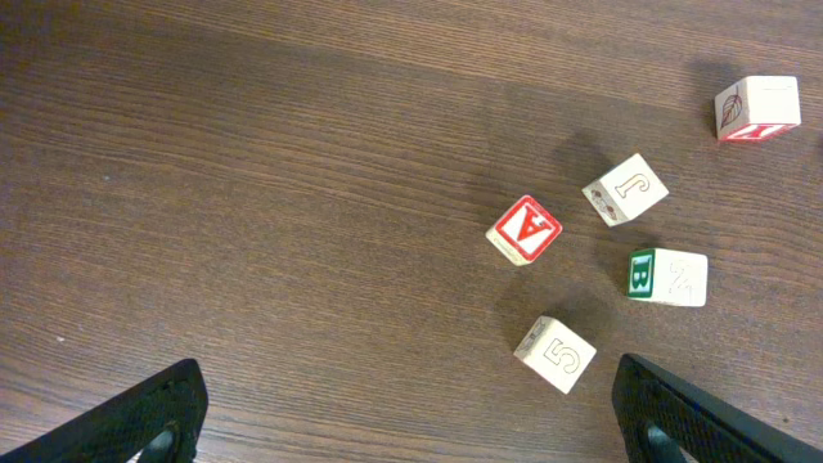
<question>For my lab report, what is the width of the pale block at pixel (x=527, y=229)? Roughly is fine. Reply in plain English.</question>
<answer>I'd say 0.04 m.</answer>
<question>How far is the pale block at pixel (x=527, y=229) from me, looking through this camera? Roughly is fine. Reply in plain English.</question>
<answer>The pale block at pixel (x=527, y=229) sits about 0.24 m away.</answer>
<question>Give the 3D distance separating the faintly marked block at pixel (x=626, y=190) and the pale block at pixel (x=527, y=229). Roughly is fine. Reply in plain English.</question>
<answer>I'd say 0.06 m.</answer>
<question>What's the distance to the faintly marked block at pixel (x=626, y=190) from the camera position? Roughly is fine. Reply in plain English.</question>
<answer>It's roughly 0.25 m from the lens.</answer>
